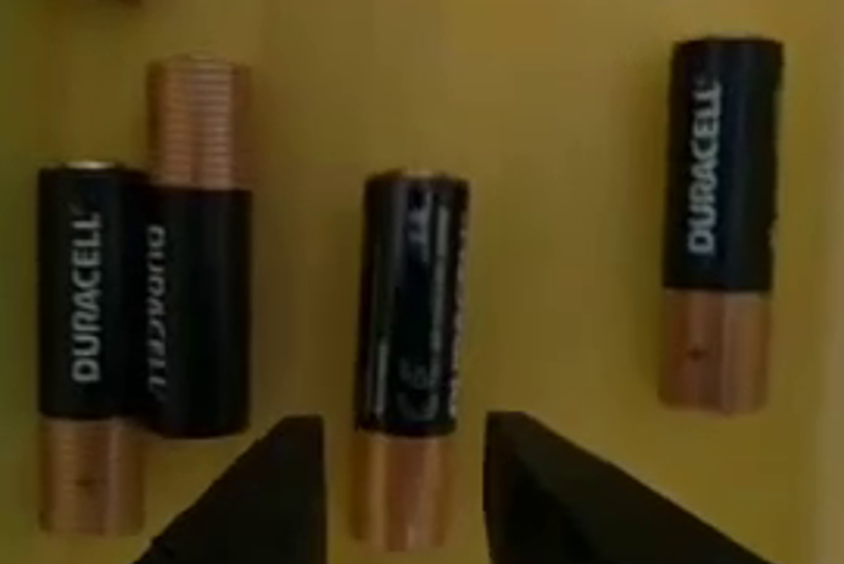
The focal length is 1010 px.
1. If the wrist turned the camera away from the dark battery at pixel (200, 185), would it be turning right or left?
right
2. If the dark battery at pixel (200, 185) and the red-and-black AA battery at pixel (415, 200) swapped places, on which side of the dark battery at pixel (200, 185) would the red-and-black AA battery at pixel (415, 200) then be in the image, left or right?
left
